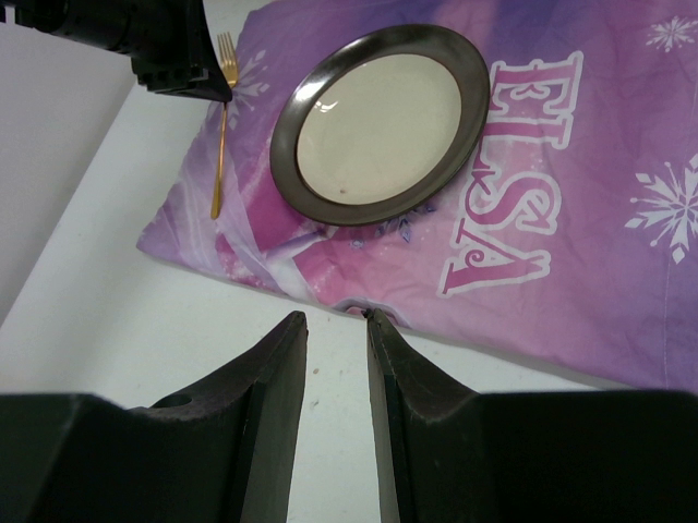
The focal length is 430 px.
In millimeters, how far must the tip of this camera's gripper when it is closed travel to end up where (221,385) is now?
68

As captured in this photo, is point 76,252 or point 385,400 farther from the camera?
point 76,252

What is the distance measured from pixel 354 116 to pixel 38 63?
502mm

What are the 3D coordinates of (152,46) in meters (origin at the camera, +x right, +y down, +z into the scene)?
(-0.173, -0.190, 0.372)

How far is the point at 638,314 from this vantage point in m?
0.273

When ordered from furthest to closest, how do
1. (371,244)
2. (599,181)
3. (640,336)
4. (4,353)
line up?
(4,353) > (371,244) > (599,181) > (640,336)

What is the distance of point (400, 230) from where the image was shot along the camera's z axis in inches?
14.77

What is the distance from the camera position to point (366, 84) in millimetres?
444

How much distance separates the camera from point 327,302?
0.374m

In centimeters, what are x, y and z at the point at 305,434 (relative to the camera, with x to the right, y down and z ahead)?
(-3.8, 14.1, 35.7)

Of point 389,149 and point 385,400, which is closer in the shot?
point 385,400

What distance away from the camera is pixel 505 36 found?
397 mm

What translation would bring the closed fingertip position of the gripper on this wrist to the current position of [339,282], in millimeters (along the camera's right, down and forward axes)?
(-5, -4, 224)

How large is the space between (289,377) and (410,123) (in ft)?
1.138

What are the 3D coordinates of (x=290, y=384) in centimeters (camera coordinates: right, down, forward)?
(-1.6, 3.1, 11.1)

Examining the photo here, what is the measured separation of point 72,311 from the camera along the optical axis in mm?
560

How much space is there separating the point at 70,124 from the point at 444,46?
58.2 cm

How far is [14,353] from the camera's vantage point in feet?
1.917

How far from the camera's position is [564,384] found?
0.288 m

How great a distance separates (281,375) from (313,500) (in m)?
0.286

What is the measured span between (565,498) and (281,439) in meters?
0.079

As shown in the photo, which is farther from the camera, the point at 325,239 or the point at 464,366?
the point at 325,239

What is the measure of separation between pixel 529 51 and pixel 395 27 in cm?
13.4

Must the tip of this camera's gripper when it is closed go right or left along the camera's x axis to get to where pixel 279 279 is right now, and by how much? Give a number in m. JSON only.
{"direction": "left", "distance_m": 0.061}

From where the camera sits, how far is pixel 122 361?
0.485 metres

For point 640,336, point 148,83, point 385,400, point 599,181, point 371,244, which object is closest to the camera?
point 385,400

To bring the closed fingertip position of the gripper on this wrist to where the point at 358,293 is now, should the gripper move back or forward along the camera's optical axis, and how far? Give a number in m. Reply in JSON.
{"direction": "forward", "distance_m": 0.211}
